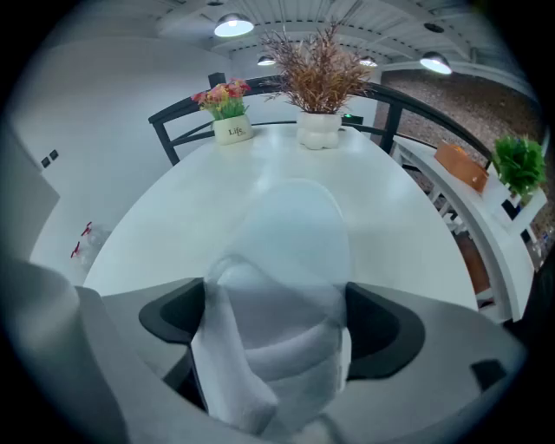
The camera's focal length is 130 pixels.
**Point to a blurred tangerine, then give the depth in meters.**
no blurred tangerine in this image

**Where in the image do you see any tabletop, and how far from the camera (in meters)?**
(165, 225), 0.19 metres

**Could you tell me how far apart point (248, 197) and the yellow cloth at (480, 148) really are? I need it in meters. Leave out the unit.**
yellow cloth not visible

